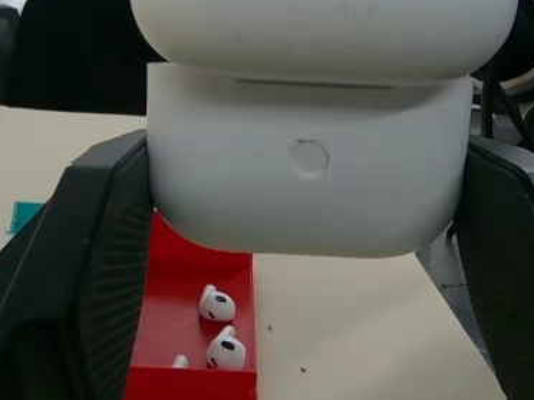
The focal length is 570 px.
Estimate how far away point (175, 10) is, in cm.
7.5
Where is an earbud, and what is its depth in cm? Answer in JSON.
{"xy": [217, 308], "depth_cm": 27.1}
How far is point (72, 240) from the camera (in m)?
0.07
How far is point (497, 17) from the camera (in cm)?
7.3
